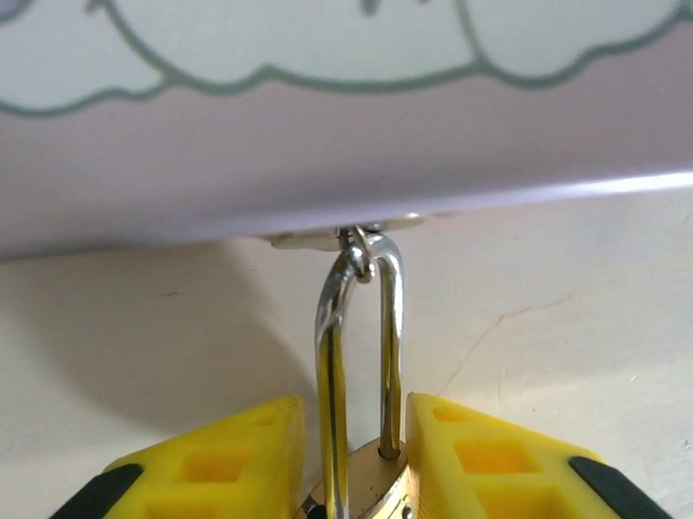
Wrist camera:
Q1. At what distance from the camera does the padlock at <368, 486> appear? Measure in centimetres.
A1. Approx. 9.6 centimetres.

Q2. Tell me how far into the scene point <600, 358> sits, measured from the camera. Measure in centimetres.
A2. Approx. 11.0 centimetres.

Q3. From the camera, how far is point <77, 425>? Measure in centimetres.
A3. Approx. 10.3 centimetres.

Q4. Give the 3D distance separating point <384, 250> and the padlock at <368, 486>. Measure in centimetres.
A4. Approx. 5.4 centimetres.

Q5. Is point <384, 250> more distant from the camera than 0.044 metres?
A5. Yep.

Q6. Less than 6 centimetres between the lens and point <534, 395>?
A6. Nope.

